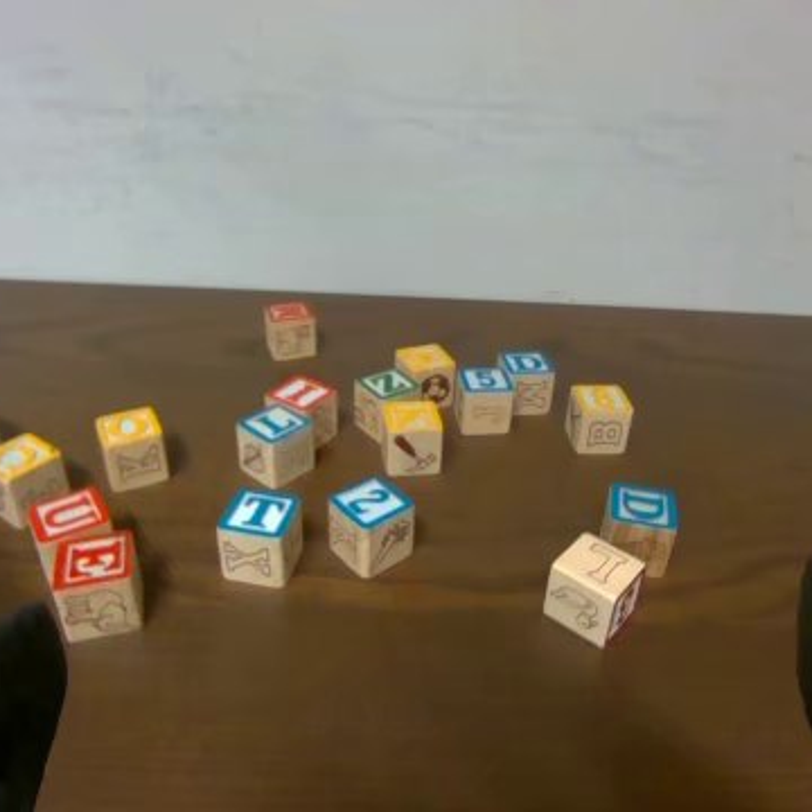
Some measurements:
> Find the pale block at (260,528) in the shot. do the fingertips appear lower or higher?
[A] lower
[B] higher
A
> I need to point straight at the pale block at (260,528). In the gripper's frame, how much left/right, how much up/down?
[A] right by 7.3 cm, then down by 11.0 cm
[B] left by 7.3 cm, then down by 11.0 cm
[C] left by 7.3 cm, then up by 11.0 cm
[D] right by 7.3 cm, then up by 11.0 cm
B
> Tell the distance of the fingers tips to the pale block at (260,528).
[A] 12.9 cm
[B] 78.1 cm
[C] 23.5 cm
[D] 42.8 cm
C
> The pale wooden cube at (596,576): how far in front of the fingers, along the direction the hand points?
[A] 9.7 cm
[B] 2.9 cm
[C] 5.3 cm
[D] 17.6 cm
D
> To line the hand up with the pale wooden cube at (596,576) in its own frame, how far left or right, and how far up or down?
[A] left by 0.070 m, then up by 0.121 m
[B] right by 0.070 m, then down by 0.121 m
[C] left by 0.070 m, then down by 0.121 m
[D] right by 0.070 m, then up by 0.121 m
B
